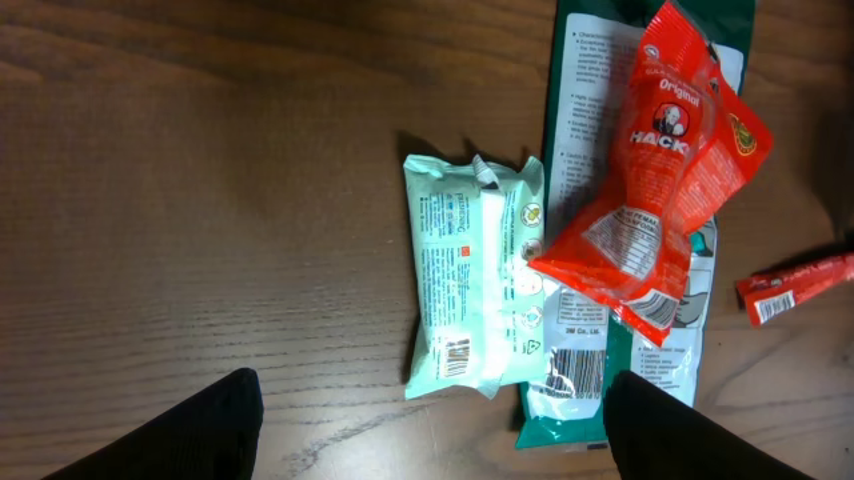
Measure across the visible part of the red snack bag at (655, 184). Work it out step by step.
Actual size ≈ 14.6 cm
Opposite edges: (593, 298), (720, 68)
Size in the image = √((720 − 593)² + (298 − 68)²) = 263 px
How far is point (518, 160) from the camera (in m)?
0.254
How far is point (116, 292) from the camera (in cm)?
20.3
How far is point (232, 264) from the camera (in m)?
0.217
